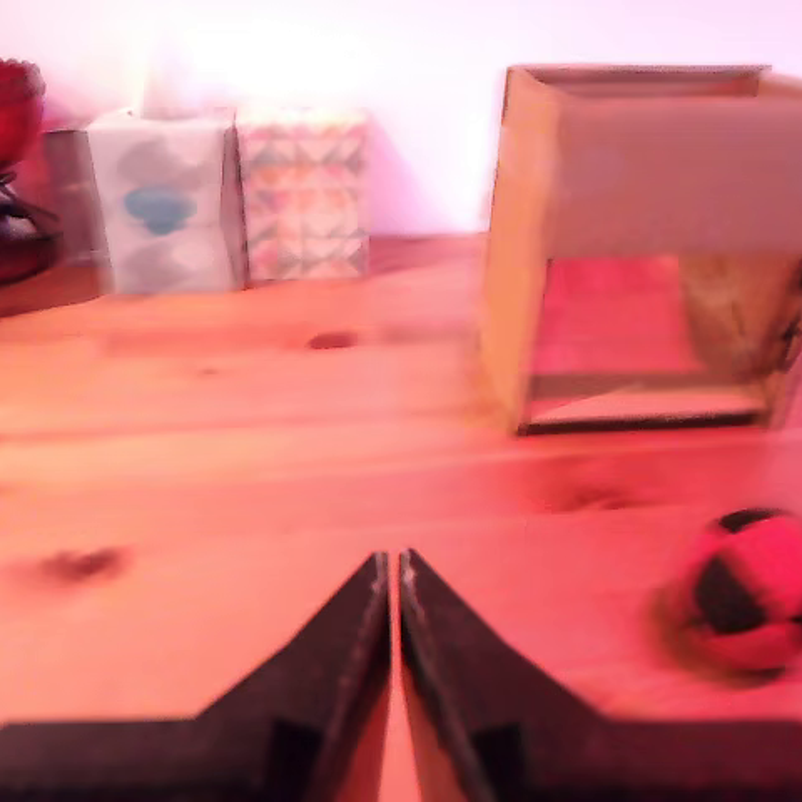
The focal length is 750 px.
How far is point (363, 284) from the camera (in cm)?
62.7
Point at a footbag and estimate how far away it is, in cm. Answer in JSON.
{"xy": [752, 588], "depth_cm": 27.4}
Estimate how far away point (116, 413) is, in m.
0.455
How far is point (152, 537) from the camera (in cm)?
36.0
